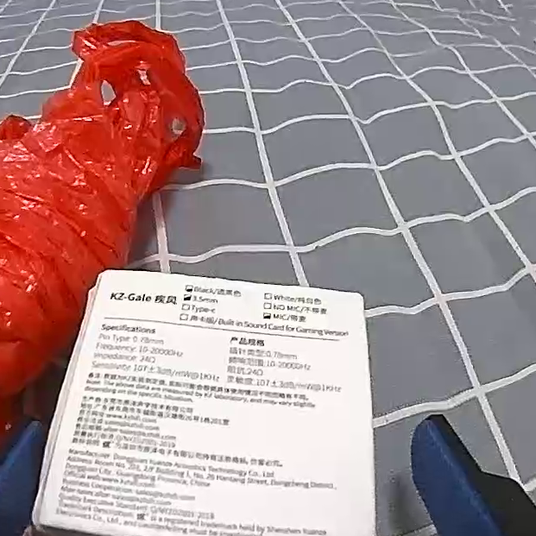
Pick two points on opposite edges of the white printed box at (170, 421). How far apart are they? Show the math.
Real size ≈ 7.1 cm
Edges: (54, 411), (374, 441)
Size in pixels = √((374 − 54)² + (441 − 411)²) = 321 px
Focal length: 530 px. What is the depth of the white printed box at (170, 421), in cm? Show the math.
Depth = focal length × real size / size in pixels = 530 × 7.1 / 321 = 11.7 cm
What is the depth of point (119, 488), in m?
0.102
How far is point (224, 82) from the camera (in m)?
0.280
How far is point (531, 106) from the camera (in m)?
0.267
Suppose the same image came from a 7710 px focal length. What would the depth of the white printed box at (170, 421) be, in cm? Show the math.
Depth = focal length × real size / size in pixels = 7710 × 7.1 / 321 = 170.5 cm
